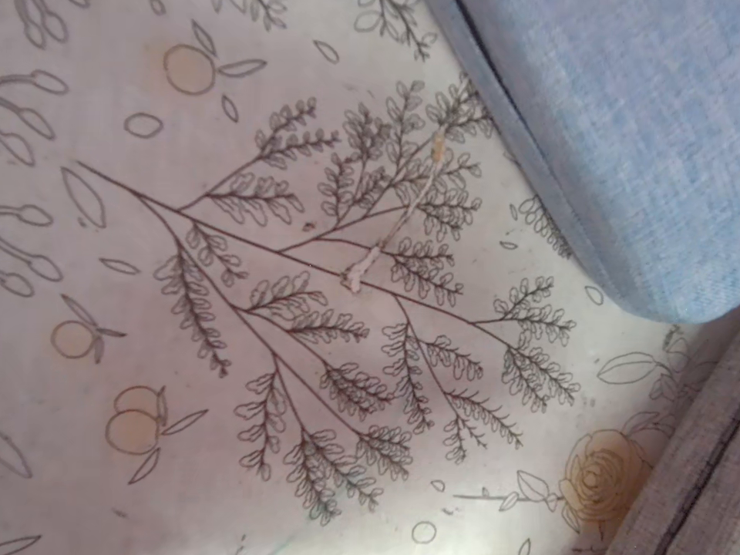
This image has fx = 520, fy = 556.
Operator: What's the straight distance from pixel (x=8, y=0) over to pixel (x=684, y=397), in m? No need to be exact.
Robot: Approx. 0.18 meters.
Operator: Need depth of pixel (x=684, y=397) from the camera. (in m) No need to be exact.
Robot: Approx. 0.14 meters.
Operator: I need the actual distance from pixel (x=183, y=484) to pixel (x=459, y=334), not the on-screen one. (in m) No need to be exact.
Robot: Approx. 0.07 meters.
Operator: What distance separates pixel (x=627, y=164) from the camera, in m? No need to be exact.
Robot: Approx. 0.10 meters.
Operator: Work out how far pixel (x=183, y=484) is from the camera's viewpoint. (in m) No need to be exact.
Robot: Approx. 0.12 meters.
Operator: Pixel (x=459, y=334) is how far from the camera, in m? No need to be exact.
Robot: Approx. 0.13 meters.
